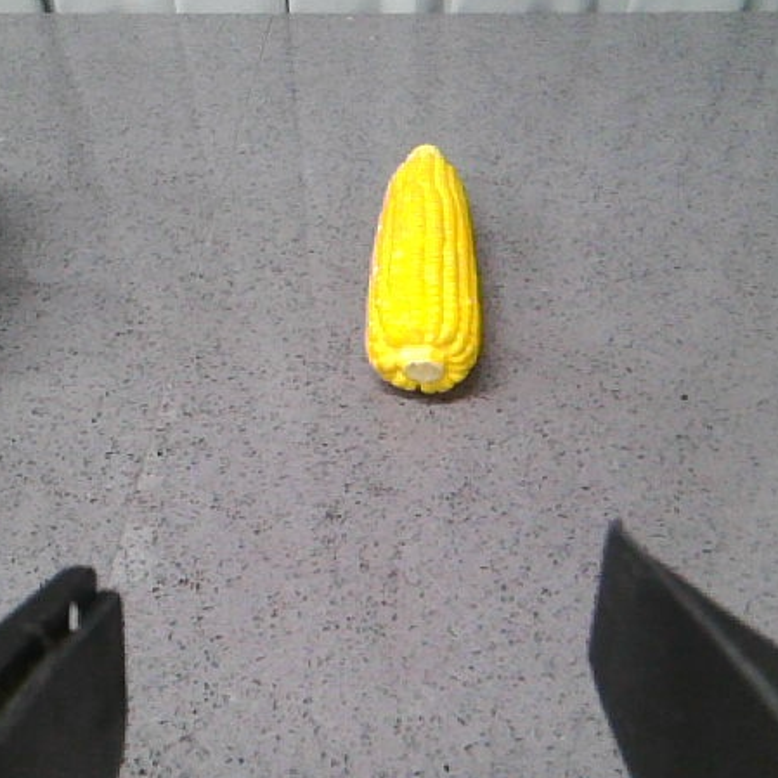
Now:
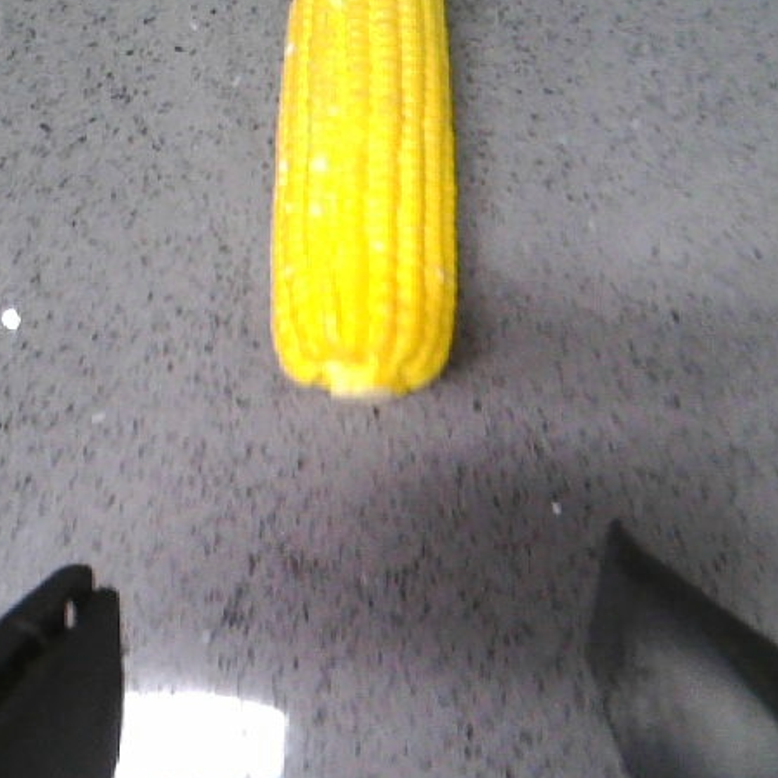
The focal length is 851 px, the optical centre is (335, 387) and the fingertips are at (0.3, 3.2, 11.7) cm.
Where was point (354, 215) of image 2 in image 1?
[417, 271]
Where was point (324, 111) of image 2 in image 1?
[400, 235]
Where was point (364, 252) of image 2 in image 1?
[424, 285]
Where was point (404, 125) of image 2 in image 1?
[446, 241]
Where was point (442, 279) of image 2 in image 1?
[470, 303]
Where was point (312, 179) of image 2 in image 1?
[393, 261]
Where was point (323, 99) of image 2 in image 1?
[399, 232]
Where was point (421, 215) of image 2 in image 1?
[457, 277]
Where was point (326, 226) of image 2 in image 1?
[401, 275]
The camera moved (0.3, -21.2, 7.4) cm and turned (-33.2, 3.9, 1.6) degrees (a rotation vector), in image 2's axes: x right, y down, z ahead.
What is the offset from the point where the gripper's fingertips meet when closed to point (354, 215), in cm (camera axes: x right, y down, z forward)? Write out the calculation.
Match in image 1: (417, 271)
Lens distortion: small
With the camera's turn undone = (417, 271) rotated by (33.2, -3.9, -1.6) degrees = (361, -352)
Parallax in y = -352 − 215 = -567 px
Pixels from centre = -352 − 387 = -739 px
Depth = (focal length × move down − pixels from centre × move ahead) / parallax = (851 × (-21.2) − (-739) × 7.4) / (-567) = (-18041.2 − (-5468.6)) / (-567) = -12572.6 / (-567) = 22.2 cm
Right of the camera = (x − centre x) × depth / focal length = (354 − 335) × 22.2 / 851 = 0.5 cm
Down from the camera = (y − centre y) × depth / focal length = (215 − 387) × 22.2 / 851 = -4.5 cm
Offset = (right, down, depth) − fingertips = (0.5, -4.5, 22.2) − (0.3, 3.2, 11.7) = (0.2, -7.7, 10.5) cm
Between the fingers? no
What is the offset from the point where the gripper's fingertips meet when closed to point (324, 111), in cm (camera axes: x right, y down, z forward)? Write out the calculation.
Match in image 1: (400, 235)
Lens distortion: small
With the camera's turn undone = (400, 235) rotated by (33.2, -3.9, -1.6) degrees = (338, -416)
Parallax in y = -416 − 111 = -527 px
Pixels from centre = -416 − 387 = -803 px
Depth = (focal length × move down − pixels from centre × move ahead) / parallax = (851 × (-21.2) − (-803) × 7.4) / (-527) = (-18041.2 − (-5942.2)) / (-527) = -12099 / (-527) = 23.0 cm
Right of the camera = (x − centre x) × depth / focal length = (324 − 335) × 23.0 / 851 = -0.3 cm
Down from the camera = (y − centre y) × depth / focal length = (111 − 387) × 23.0 / 851 = -7.5 cm
Offset = (right, down, depth) − fingertips = (-0.3, -7.5, 23.0) − (0.3, 3.2, 11.7) = (-0.6, -10.7, 11.3) cm
Between the fingers? no
